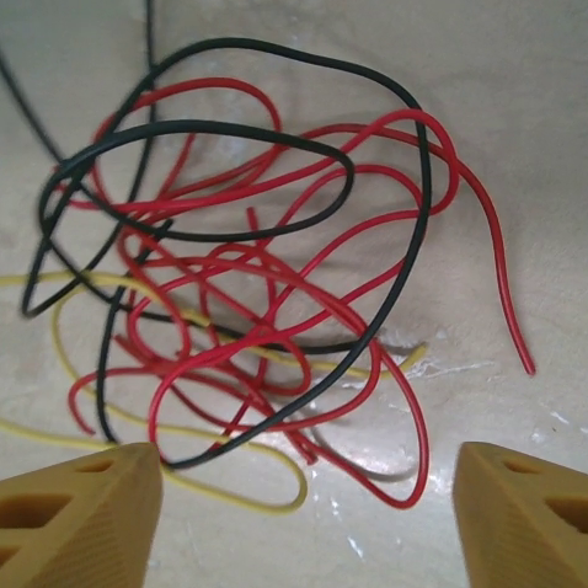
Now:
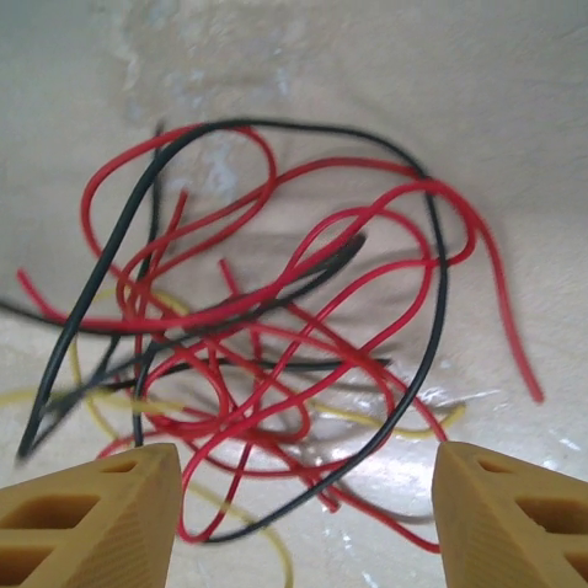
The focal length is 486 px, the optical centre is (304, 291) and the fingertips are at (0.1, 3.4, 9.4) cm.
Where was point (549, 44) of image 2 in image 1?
[561, 22]
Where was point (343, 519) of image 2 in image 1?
[333, 485]
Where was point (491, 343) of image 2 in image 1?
[488, 315]
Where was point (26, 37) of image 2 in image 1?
out of view
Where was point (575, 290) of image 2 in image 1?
[572, 266]
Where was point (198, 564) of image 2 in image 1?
[187, 525]
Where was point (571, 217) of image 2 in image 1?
[573, 193]
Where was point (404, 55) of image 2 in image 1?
[418, 28]
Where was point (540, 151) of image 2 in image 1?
[548, 127]
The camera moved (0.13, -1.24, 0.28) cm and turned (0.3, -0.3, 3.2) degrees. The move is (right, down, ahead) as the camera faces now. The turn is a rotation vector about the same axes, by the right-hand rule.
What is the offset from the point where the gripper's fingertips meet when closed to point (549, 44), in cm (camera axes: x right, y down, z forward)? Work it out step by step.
In image 1: (561, 22)
Lens distortion: small
Without the rotation = (561, 22) rotated by (-0.3, 0.3, -3.2) degrees = (548, 11)
Disparity in y = 11 - 44 = -33 px
Pixels from centre = 11 - 291 = -280 px
Depth = (focal length * move down - pixels from centre * move ahead) / disparity = (486 * (-1.24) - (-280) * 0.28) / (-33) = (-602.64 - (-78.4)) / (-33) = -524.24 / (-33) = 15.9 cm
Right of the camera = (x - centre x) * depth / focal length = (549 - 304) * 15.9 / 486 = 8.0 cm
Down from the camera = (y - centre y) * depth / focal length = (44 - 291) * 15.9 / 486 = -8.1 cm
From the fingertips = (right, down, depth) - fingertips = (8.0, -8.1, 15.9) - (0.1, 3.4, 9.4) = (7.9, -11.5, 6.5) cm
Between the fingers? no
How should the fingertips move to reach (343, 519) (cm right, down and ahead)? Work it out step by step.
In image 1: (333, 485)
Lens distortion: small
Without the rotation = (333, 485) rotated by (-0.3, 0.3, -3.2) degrees = (347, 486)
Disparity in y = 486 - 519 = -33 px
Pixels from centre = 486 - 291 = 195 px
Depth = (focal length * move down - pixels from centre * move ahead) / disparity = (486 * (-1.24) - 195 * 0.28) / (-33) = (-602.64 - 54.6) / (-33) = -657.24 / (-33) = 19.9 cm
Right of the camera = (x - centre x) * depth / focal length = (343 - 304) * 19.9 / 486 = 1.6 cm
Down from the camera = (y - centre y) * depth / focal length = (519 - 291) * 19.9 / 486 = 9.3 cm
From the fingertips = (right, down, depth) - fingertips = (1.6, 9.3, 19.9) - (0.1, 3.4, 9.4) = (1.5, 5.9, 10.5) cm
Between the fingers? no
